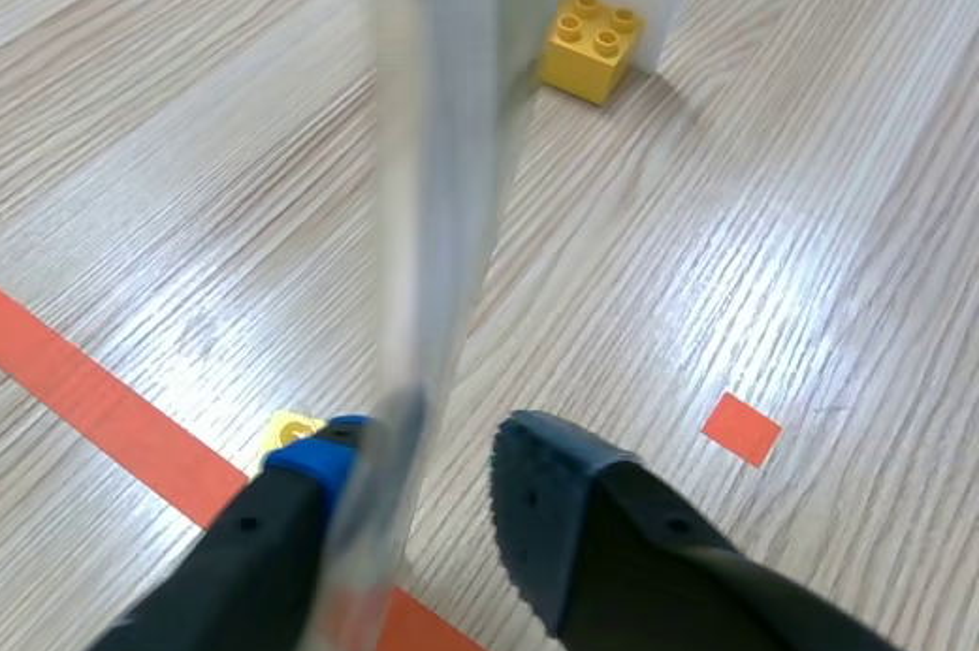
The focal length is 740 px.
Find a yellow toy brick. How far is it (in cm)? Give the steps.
Position in the image: (592, 40)
Edge pixels: (572, 92), (606, 6)
Apparent size = √((606 - 572)² + (92 - 6)²) = 92 px
Physical size ≈ 3.9 cm
Depth = focal length · physical size / apparent size = 740 · 3.9 / 92 = 31.4 cm
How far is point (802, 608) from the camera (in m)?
0.074
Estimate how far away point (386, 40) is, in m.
0.318
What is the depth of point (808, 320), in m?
0.257
